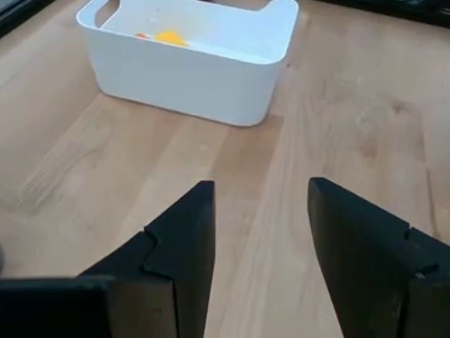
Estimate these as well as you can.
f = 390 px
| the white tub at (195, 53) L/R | left |
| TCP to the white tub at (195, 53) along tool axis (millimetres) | 238 |
